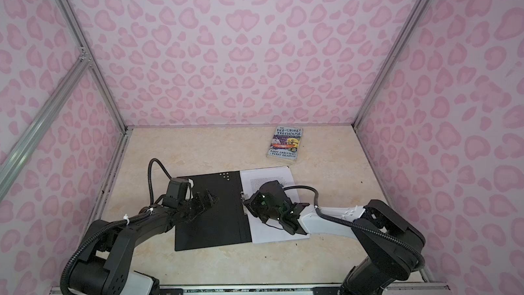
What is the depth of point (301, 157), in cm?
111.2
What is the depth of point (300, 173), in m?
1.058
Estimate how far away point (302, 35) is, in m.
0.932
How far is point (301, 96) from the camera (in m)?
1.145
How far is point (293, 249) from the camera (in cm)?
85.8
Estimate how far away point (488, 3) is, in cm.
64.4
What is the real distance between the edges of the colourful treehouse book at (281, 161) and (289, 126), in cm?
20.6
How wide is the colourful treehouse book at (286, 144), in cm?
13.9
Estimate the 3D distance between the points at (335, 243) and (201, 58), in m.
0.864
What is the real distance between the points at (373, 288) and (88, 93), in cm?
113.7
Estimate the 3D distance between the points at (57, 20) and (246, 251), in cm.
100.3
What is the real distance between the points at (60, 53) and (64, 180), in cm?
43.2
